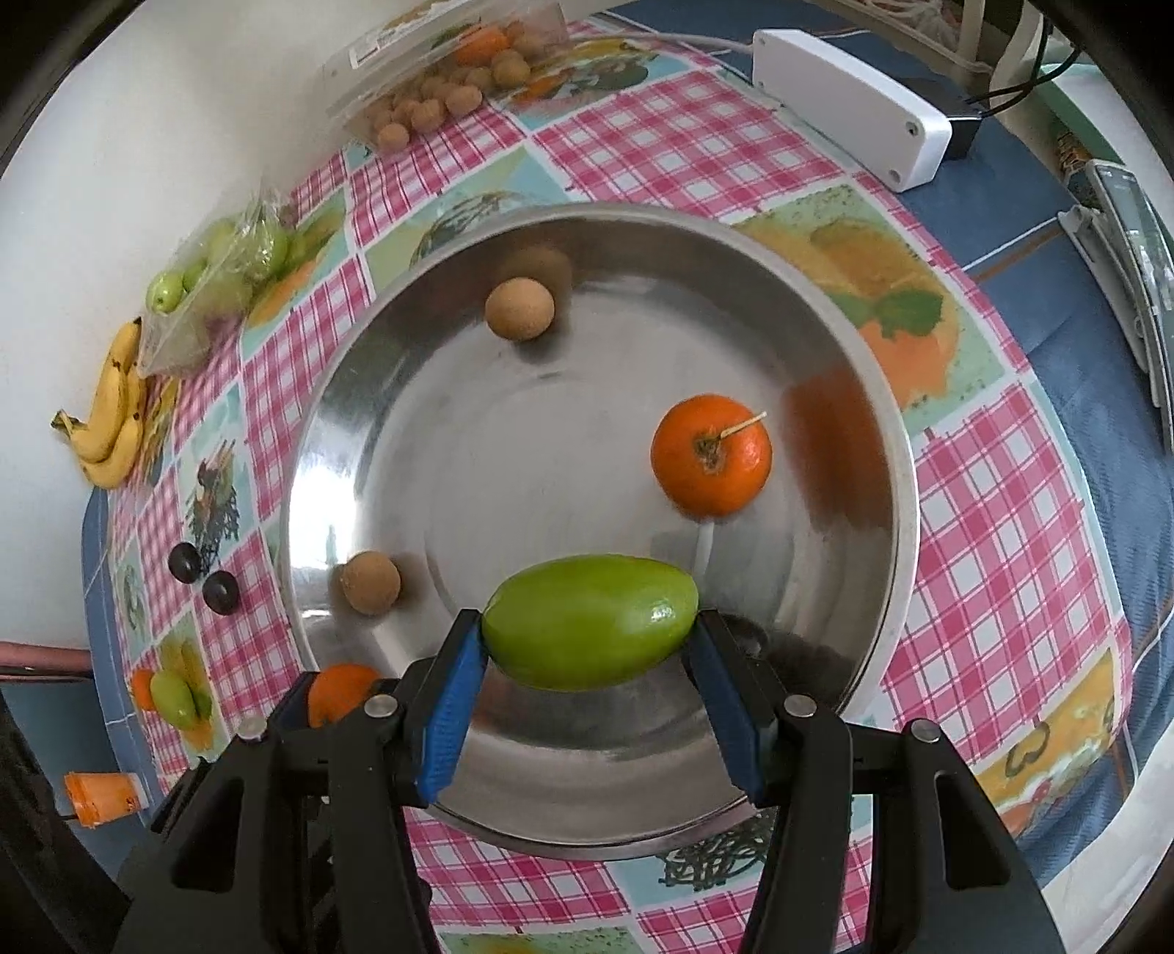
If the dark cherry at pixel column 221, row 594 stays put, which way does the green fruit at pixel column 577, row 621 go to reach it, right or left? left
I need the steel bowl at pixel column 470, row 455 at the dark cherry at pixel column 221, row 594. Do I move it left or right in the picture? left
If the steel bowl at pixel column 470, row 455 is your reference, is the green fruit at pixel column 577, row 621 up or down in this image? down
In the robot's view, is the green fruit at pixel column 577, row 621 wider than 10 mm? Yes.
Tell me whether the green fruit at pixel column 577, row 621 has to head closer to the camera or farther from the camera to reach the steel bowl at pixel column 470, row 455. farther
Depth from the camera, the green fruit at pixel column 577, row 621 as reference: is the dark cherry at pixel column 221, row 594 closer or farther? farther
